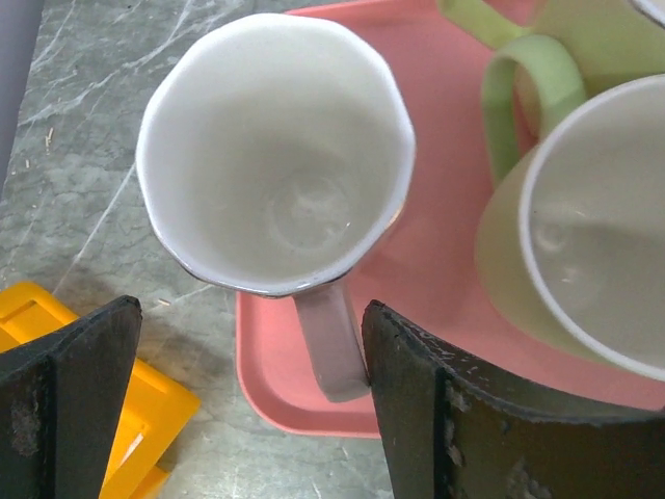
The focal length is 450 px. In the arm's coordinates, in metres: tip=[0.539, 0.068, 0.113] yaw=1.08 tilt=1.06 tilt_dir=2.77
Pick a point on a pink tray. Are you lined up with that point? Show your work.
Pink tray: pixel (416, 274)
Going straight down, the gripper lands at: (290, 312)
Gap right in the picture ≈ 0.063 m
Gap up in the picture ≈ 0.019 m
Picture right, in the arm's axes = (cos(yaw), sin(yaw)) = (cos(1.08), sin(1.08)) = (0.471, 0.882)
Picture up, in the arm's axes = (-sin(yaw), cos(yaw)) = (-0.882, 0.471)
Move = gap right × picture right + gap up × picture up = 0.063 × (0.471, 0.882) + 0.019 × (-0.882, 0.471) = (0.013, 0.065) m
New position = tip + move = (0.539, 0.068) + (0.013, 0.065) = (0.552, 0.133) m
Length of the move = √(0.013² + 0.065²) = 0.066 m
Lined up (within 0.02 m)? 0.066 ≥ 0.02, so no
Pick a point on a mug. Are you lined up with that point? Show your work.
Mug: pixel (296, 194)
Going straight down, the gripper lands at: (290, 312)
Gap right in the picture ≈ 0.007 m
Gap up in the picture ≈ 0.057 m
Picture right, in the arm's axes = (cos(yaw), sin(yaw)) = (cos(1.08), sin(1.08)) = (0.471, 0.882)
Picture up, in the arm's axes = (-sin(yaw), cos(yaw)) = (-0.882, 0.471)
Move = gap right × picture right + gap up × picture up = 0.007 × (0.471, 0.882) + 0.057 × (-0.882, 0.471) = (-0.047, 0.033) m
New position = tip + move = (0.539, 0.068) + (-0.047, 0.033) = (0.492, 0.101) m
Length of the move = √((-0.047)² + 0.033²) = 0.057 m
Lined up (within 0.02 m)? 0.057 ≥ 0.02, so no
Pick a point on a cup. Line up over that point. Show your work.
Cup: pixel (630, 38)
Going straight down, the gripper lands at: (290, 312)
Gap right in the picture ≈ 0.109 m
Gap up in the picture ≈ 0.071 m
Picture right, in the arm's axes = (cos(yaw), sin(yaw)) = (cos(1.08), sin(1.08)) = (0.471, 0.882)
Picture up, in the arm's axes = (-sin(yaw), cos(yaw)) = (-0.882, 0.471)
Move = gap right × picture right + gap up × picture up = 0.109 × (0.471, 0.882) + 0.071 × (-0.882, 0.471) = (-0.011, 0.130) m
New position = tip + move = (0.539, 0.068) + (-0.011, 0.130) = (0.528, 0.198) m
Length of the move = √((-0.011)² + 0.130²) = 0.130 m
Lined up already (within 0.02 m)? 0.130 ≥ 0.02, so no
